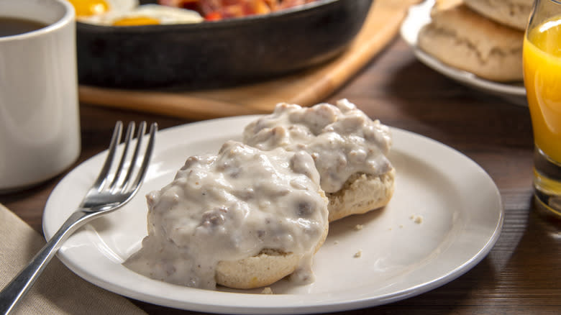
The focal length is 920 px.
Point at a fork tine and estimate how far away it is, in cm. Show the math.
Pixel: (145, 157)
Endpoints: (135, 190), (156, 123)
Size in pixels = sqrt((156 - 135)**2 + (190 - 123)**2) = 70 px
Real size ~ 3.9 cm
Depth = focal length * real size / size in pixels = 920 * 3.9 / 70 = 51.3 cm
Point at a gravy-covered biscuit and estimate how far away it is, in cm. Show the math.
Pixel: (235, 220)
Endpoints: (124, 263), (323, 194)
Size in pixels = sqrt((323 - 124)**2 + (263 - 194)**2) = 211 px
Real size ~ 9.6 cm
Depth = focal length * real size / size in pixels = 920 * 9.6 / 211 = 41.9 cm
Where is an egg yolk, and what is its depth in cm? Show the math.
Pixel: (135, 21)
Endpoints: (113, 21), (159, 21)
Size in pixels = 159 - 113 = 46 px
Real size ~ 3.5 cm
Depth = focal length * real size / size in pixels = 920 * 3.5 / 46 = 70.0 cm
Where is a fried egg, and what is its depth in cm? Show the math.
Pixel: (147, 16)
Endpoints: (80, 20), (200, 14)
Size in pixels = sqrt((200 - 80)**2 + (20 - 14)**2) = 120 px
Real size ~ 9.3 cm
Depth = focal length * real size / size in pixels = 920 * 9.3 / 120 = 71.3 cm
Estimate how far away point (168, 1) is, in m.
0.739
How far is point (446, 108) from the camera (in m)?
0.623
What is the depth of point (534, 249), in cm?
46.4
